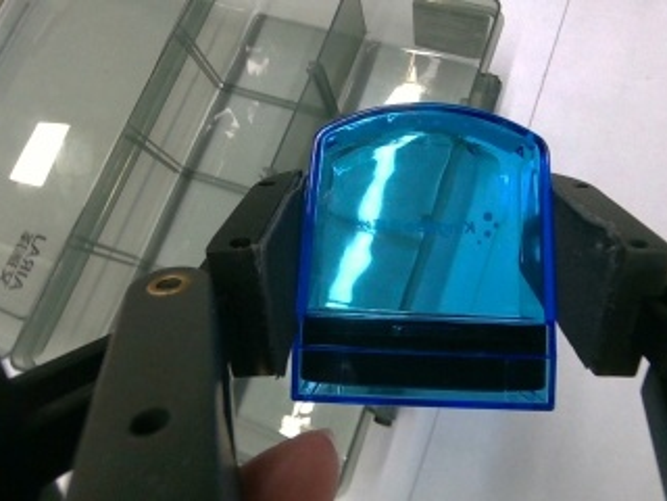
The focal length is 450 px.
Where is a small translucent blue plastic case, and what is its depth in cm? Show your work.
Location: (428, 301)
Endpoints: (422, 403), (431, 105)
Size in the image = √((431 − 422)² + (403 − 105)²) = 298 px
True size ≈ 5.7 cm
Depth = focal length × true size / size in the image = 450 × 5.7 / 298 = 8.6 cm
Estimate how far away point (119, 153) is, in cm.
19.3
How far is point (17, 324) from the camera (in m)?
0.198
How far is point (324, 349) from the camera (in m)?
0.081
